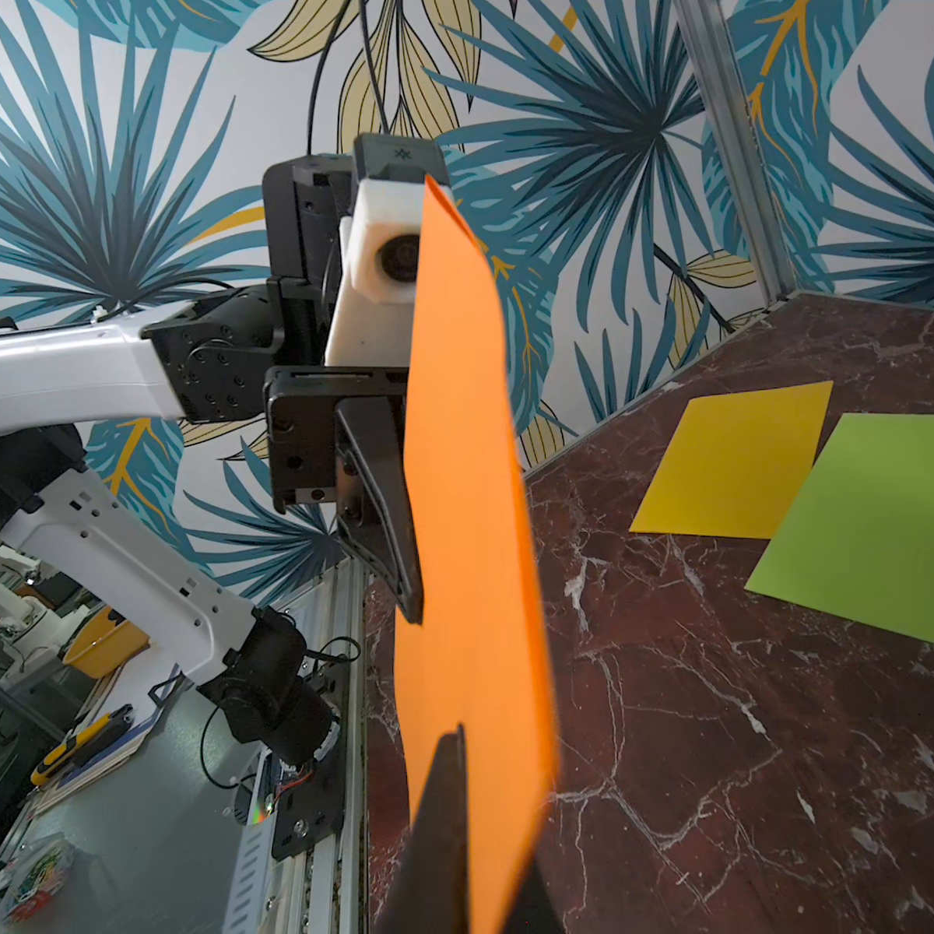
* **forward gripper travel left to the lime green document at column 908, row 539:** 10.0 inches.
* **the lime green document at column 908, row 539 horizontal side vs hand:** Right.
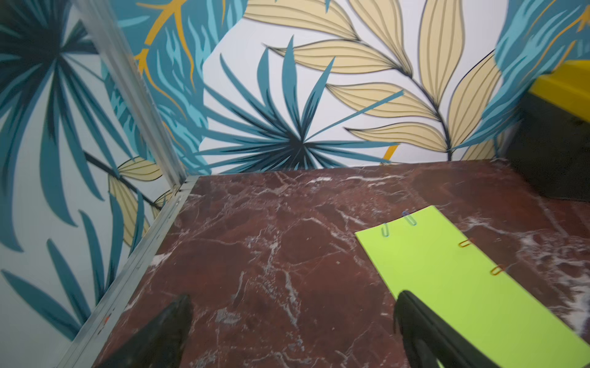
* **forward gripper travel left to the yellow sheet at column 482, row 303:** 3.8 inches.
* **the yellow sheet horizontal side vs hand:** Right.
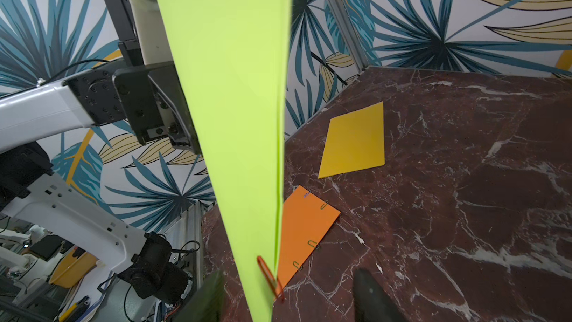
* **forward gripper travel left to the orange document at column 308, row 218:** 12.0 inches.
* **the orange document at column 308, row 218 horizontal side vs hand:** Right.
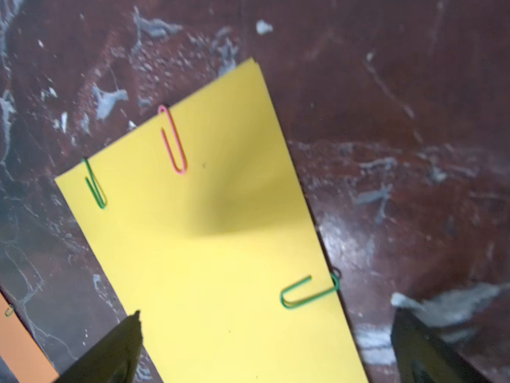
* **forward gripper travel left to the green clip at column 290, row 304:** 0.7 inches.
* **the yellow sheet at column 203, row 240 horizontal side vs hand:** Left.
